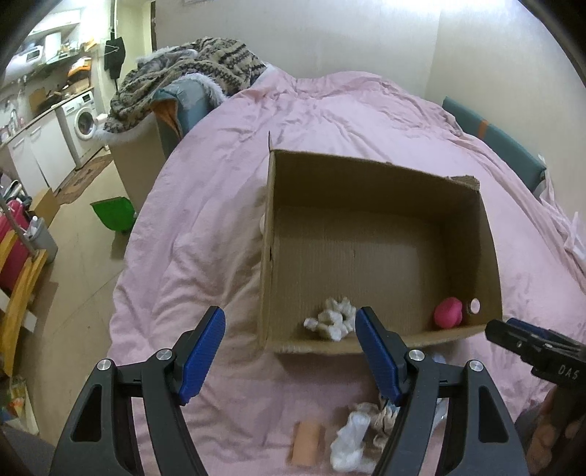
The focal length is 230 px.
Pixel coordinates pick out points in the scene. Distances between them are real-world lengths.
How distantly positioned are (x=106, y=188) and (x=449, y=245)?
6.586 feet

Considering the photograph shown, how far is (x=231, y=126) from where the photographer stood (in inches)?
19.55

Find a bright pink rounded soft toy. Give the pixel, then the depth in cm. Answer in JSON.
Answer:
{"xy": [448, 317], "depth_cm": 23.3}

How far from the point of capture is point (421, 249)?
0.30 m

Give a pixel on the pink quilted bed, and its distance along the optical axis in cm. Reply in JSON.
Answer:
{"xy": [205, 220], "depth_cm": 33.8}

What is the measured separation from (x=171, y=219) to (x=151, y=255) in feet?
0.22

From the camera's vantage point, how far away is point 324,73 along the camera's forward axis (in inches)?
49.85

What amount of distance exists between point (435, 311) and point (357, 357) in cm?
13.7

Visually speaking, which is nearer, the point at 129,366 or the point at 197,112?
the point at 129,366

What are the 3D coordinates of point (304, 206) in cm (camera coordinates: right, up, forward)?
(2.1, 5.8, 30.9)

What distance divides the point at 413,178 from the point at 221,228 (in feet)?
0.91

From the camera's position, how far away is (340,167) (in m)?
0.23

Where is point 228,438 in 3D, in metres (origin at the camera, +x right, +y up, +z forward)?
(-0.063, -0.194, 0.164)

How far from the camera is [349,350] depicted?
160mm

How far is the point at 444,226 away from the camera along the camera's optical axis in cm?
30.4

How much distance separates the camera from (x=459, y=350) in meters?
0.22

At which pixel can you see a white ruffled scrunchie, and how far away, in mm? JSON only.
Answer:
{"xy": [332, 320], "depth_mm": 232}

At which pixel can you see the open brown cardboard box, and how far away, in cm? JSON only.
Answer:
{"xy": [269, 234], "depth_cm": 19.9}

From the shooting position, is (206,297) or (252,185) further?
(252,185)

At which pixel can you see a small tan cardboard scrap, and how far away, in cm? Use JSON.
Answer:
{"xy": [308, 441], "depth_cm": 15.9}

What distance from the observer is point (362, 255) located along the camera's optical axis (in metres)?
0.29
